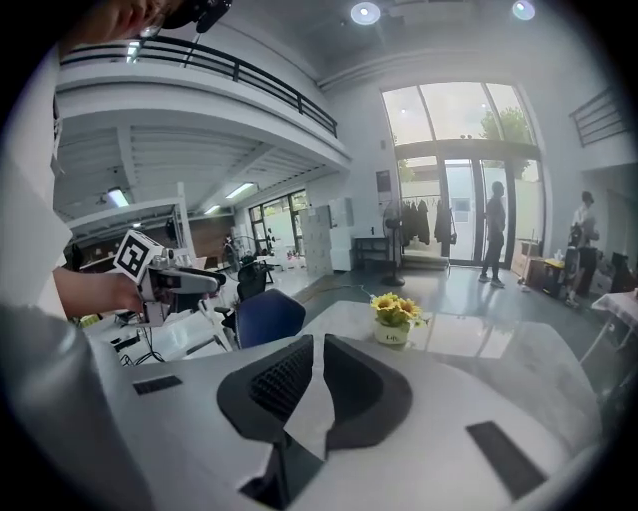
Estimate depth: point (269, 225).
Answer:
17.5 feet from the camera.
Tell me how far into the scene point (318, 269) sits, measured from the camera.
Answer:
It's roughly 13.1 feet from the lens.
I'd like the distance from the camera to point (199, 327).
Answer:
About 3.9 feet from the camera.
